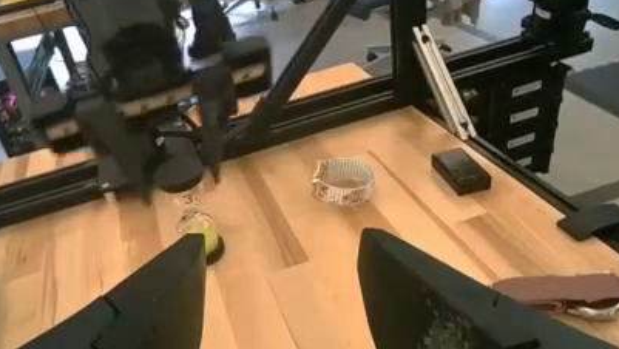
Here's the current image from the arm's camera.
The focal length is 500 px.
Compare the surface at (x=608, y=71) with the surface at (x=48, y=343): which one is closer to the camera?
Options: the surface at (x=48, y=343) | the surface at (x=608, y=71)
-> the surface at (x=48, y=343)
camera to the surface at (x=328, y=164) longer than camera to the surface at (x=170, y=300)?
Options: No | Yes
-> Yes
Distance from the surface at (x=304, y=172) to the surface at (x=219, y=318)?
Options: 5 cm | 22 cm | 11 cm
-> 22 cm
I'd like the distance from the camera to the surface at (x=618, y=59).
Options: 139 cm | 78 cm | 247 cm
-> 247 cm
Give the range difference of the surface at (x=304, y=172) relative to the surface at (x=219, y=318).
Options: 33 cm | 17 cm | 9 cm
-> 17 cm
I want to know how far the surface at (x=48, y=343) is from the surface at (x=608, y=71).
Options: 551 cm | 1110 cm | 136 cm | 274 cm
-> 274 cm
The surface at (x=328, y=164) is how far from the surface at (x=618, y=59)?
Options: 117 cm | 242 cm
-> 242 cm
